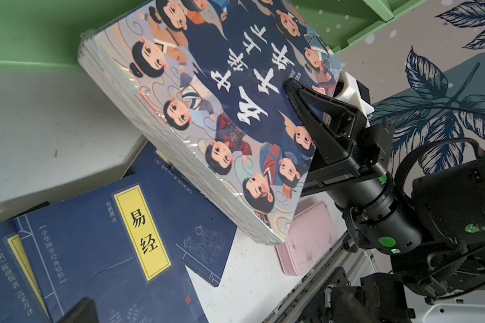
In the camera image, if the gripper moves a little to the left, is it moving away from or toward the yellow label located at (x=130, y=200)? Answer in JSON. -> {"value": "toward"}
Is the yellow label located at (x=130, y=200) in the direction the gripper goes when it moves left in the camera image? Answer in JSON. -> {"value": "yes"}
